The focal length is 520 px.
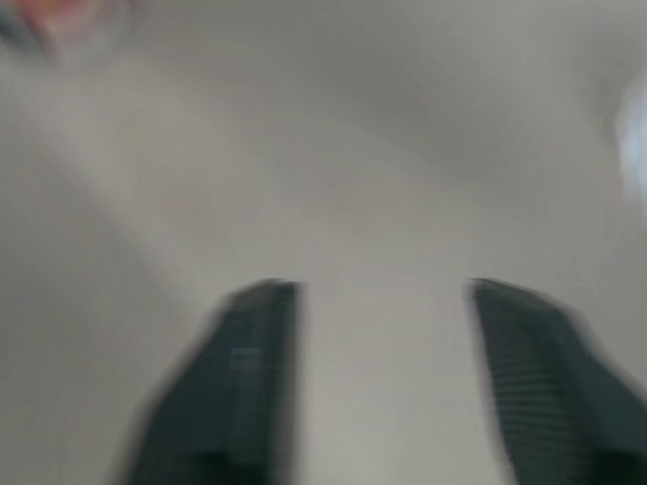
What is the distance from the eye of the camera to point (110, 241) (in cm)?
18.2

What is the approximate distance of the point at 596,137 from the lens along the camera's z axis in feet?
0.54

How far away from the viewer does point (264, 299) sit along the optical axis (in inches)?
3.24

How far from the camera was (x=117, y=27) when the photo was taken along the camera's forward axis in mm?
209

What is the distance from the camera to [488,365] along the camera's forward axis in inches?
3.50

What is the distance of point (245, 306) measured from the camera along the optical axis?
3.10 inches

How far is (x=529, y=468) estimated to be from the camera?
7.0 centimetres

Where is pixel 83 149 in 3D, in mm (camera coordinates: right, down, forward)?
(-90, -35, 196)

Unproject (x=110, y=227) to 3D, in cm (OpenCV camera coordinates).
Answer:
(-7.5, -0.5, 18.4)

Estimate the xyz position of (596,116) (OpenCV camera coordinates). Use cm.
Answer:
(8.9, -4.1, 16.5)

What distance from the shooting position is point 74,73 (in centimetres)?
20.6

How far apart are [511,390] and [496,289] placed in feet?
0.07

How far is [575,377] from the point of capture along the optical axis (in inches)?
2.56
